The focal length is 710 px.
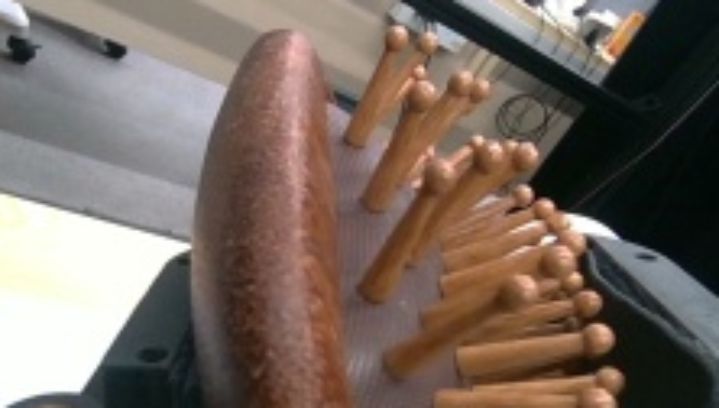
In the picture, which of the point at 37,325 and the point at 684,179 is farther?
the point at 684,179

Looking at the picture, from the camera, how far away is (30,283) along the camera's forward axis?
11.57 inches

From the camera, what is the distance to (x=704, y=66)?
1.297 m

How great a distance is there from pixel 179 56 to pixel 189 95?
2.513 feet

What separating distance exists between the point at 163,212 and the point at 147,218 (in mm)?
56

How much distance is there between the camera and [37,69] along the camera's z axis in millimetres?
1714

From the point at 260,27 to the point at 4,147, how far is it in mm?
570

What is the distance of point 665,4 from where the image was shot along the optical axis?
4.184 ft

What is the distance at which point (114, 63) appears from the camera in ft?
6.550

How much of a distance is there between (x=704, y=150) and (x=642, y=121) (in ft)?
0.426

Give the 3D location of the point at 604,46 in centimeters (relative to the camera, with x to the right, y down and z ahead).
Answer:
(55.7, -35.7, 165.2)

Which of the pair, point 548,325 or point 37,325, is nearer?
point 548,325

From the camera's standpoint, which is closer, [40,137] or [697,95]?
[697,95]

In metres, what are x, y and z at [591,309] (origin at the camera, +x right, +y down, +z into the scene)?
(0.029, 0.013, 0.088)

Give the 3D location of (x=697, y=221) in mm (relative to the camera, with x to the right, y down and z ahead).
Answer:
(690, 38, 1457)

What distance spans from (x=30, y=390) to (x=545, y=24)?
4.736ft

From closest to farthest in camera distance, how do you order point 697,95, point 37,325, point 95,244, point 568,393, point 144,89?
point 568,393, point 37,325, point 95,244, point 697,95, point 144,89

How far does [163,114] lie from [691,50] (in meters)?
1.278

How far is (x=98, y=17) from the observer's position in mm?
1261

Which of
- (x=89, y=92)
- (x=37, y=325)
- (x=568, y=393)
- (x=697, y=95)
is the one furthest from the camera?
(x=89, y=92)

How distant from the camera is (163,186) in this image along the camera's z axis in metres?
1.610

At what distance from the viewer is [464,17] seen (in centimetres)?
113.5

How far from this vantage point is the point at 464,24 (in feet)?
3.734
